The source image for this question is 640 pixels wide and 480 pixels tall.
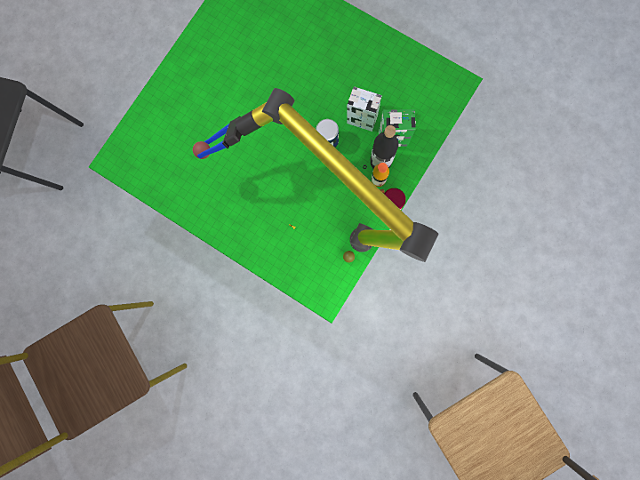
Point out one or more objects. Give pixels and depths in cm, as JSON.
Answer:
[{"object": "can", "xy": [329, 131], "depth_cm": 136.4}, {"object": "box", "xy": [401, 124], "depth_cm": 129.5}, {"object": "bottle", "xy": [380, 174], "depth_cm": 132.1}]

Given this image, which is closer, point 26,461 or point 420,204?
point 26,461

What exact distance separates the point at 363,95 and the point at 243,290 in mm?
1327

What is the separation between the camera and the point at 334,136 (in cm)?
136.2

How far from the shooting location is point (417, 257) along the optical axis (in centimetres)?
91.7

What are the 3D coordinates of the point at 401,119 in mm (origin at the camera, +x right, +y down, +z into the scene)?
(254, -376, 1296)

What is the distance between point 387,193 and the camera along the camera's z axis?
1.332m

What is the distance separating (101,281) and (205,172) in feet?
4.076

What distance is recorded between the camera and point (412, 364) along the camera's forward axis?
2.189 metres

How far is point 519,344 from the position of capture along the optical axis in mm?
2167

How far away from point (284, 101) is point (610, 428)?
2281mm

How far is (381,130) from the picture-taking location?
1.357m

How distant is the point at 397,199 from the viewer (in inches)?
52.30

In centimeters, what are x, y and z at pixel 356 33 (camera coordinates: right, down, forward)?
(13.4, -75.0, 150.8)

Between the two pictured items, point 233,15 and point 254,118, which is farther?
point 233,15

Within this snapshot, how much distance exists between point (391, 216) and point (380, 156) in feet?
1.306

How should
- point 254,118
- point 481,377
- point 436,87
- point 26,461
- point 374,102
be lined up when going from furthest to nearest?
point 481,377 > point 26,461 > point 436,87 > point 374,102 > point 254,118

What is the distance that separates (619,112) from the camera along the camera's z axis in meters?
2.257
